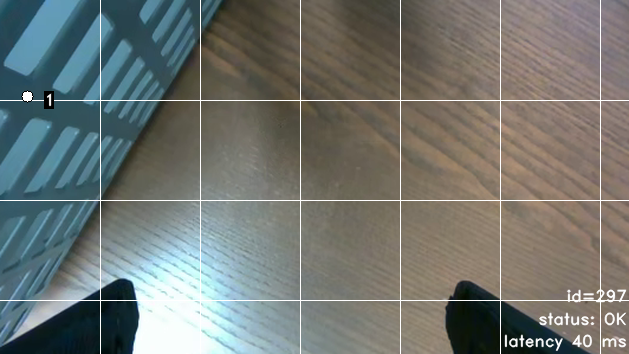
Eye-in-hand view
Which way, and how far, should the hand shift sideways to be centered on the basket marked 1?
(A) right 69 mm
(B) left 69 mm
B

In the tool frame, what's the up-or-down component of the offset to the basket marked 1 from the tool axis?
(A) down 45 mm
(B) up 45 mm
B

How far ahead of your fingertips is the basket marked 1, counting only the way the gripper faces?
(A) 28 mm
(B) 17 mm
A

